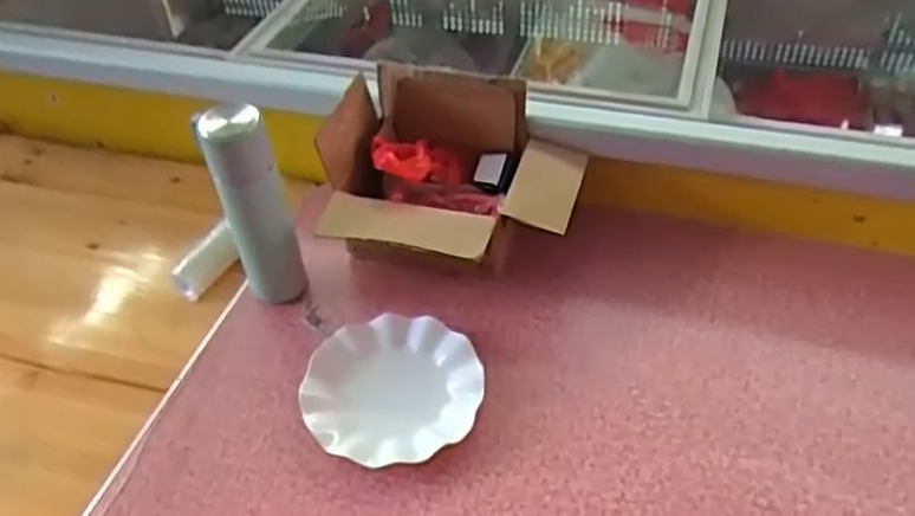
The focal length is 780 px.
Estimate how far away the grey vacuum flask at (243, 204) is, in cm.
83.8
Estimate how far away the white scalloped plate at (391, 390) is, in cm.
81.8
